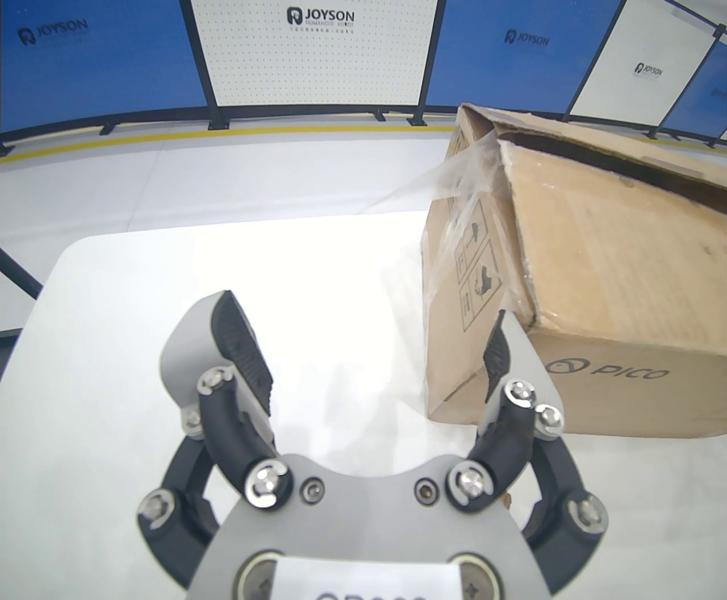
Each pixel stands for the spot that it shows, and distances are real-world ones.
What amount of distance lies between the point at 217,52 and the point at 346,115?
93.9cm

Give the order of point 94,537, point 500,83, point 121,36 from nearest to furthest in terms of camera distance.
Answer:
point 94,537 < point 121,36 < point 500,83

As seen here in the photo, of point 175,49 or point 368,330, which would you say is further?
point 175,49

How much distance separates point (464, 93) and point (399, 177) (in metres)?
1.154

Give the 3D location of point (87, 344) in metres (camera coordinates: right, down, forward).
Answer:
(-0.274, 0.043, 0.246)

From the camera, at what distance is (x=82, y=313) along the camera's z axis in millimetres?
263

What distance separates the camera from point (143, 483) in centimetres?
19.0

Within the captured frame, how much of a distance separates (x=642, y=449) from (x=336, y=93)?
2382 mm

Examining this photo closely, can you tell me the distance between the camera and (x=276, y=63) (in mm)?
1656

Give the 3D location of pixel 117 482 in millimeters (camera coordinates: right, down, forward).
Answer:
(-191, 137, 189)

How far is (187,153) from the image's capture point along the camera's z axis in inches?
62.52

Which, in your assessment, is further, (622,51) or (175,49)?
(622,51)

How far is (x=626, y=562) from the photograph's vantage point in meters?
0.179

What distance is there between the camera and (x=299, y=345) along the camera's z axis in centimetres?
26.6

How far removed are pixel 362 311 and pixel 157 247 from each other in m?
0.264

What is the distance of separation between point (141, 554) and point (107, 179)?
193.2 cm

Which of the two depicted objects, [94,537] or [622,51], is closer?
[94,537]

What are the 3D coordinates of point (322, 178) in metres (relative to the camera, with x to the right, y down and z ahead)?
(-0.279, -0.712, 1.571)

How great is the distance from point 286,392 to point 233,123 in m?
2.302

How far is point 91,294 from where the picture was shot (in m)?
0.276

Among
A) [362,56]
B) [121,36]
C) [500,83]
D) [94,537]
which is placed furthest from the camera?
[500,83]

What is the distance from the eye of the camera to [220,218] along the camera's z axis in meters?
1.287

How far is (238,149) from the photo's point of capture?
1.675 meters
